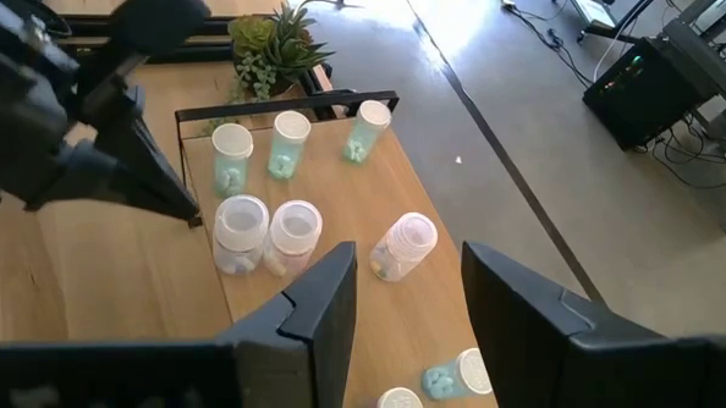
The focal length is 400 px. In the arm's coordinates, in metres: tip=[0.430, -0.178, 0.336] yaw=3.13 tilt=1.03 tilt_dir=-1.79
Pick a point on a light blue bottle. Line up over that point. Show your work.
Light blue bottle: at (374, 116)
Where the gripper would land: (296, 385)
Error right in the picture ≈ 0.029 m
Error up in the picture ≈ 0.191 m
Picture right, in the arm's axes = (cos(yaw), sin(yaw)) = (cos(3.13), sin(3.13)) = (-1.000, 0.012)
Picture up, in the arm's axes = (-sin(yaw), cos(yaw)) = (-0.012, -1.000)
Move = error right × picture right + error up × picture up = 0.029 × (-1.000, 0.012) + 0.191 × (-0.012, -1.000) = (-0.031, -0.191) m
Target = tip + move = (0.430, -0.178) + (-0.031, -0.191) = (0.399, -0.369) m
Distance to move = √((-0.031)² + (-0.191)²) = 0.193 m
Lined up before the move (within 0.02 m)? 0.193 ≥ 0.02, so no
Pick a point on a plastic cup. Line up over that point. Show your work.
Plastic cup: at (232, 139)
Where the gripper would land: (296, 385)
Error right in the picture ≈ -0.072 m
Error up in the picture ≈ 0.135 m
Picture right, in the arm's axes = (cos(yaw), sin(yaw)) = (cos(3.13), sin(3.13)) = (-1.000, 0.012)
Picture up, in the arm's axes = (-sin(yaw), cos(yaw)) = (-0.012, -1.000)
Move = error right × picture right + error up × picture up = -0.072 × (-1.000, 0.012) + 0.135 × (-0.012, -1.000) = (0.070, -0.136) m
Target = tip + move = (0.430, -0.178) + (0.070, -0.136) = (0.500, -0.314) m
Distance to move = √(0.070² + (-0.136)²) = 0.153 m
Lined up before the move (within 0.02 m)? 0.153 ≥ 0.02, so no
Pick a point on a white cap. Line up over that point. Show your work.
White cap: at (241, 214)
Where the gripper would land: (296, 385)
Error right in the picture ≈ -0.055 m
Error up in the picture ≈ 0.083 m
Picture right, in the arm's axes = (cos(yaw), sin(yaw)) = (cos(3.13), sin(3.13)) = (-1.000, 0.012)
Picture up, in the arm's axes = (-sin(yaw), cos(yaw)) = (-0.012, -1.000)
Move = error right × picture right + error up × picture up = -0.055 × (-1.000, 0.012) + 0.083 × (-0.012, -1.000) = (0.054, -0.084) m
Target = tip + move = (0.430, -0.178) + (0.054, -0.084) = (0.484, -0.262) m
Distance to move = √(0.054² + (-0.084)²) = 0.100 m
Lined up before the move (within 0.02 m)? 0.100 ≥ 0.02, so no
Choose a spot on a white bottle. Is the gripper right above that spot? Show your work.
White bottle: at (410, 241)
Where the gripper would land: (296, 385)
Error right in the picture ≈ 0.059 m
Error up in the picture ≈ 0.086 m
Picture right, in the arm's axes = (cos(yaw), sin(yaw)) = (cos(3.13), sin(3.13)) = (-1.000, 0.012)
Picture up, in the arm's axes = (-sin(yaw), cos(yaw)) = (-0.012, -1.000)
Move = error right × picture right + error up × picture up = 0.059 × (-1.000, 0.012) + 0.086 × (-0.012, -1.000) = (-0.060, -0.085) m
Target = tip + move = (0.430, -0.178) + (-0.060, -0.085) = (0.370, -0.263) m
Distance to move = √((-0.060)² + (-0.085)²) = 0.104 m
Lined up (within 0.02 m)? 0.104 ≥ 0.02, so no
